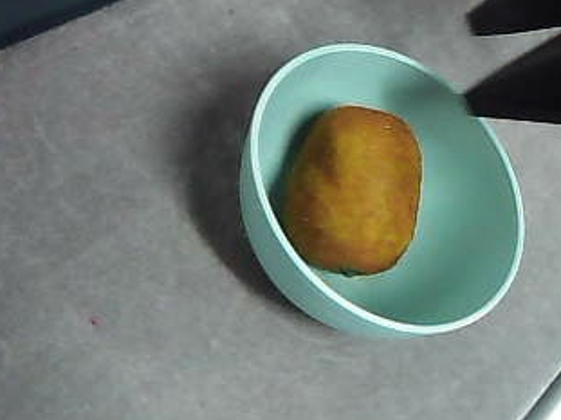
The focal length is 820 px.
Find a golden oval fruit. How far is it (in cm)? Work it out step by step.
Location: (352, 188)
Edge pixels: (337, 271), (367, 108)
Span in the image = √((367 - 337)² + (271 - 108)²) = 166 px
Physical span ≈ 6.7 cm
Depth = focal length × physical span / span in the image = 820 × 6.7 / 166 = 33.1 cm
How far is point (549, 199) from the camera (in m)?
0.434
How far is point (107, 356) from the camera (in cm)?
29.5
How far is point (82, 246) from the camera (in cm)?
30.3
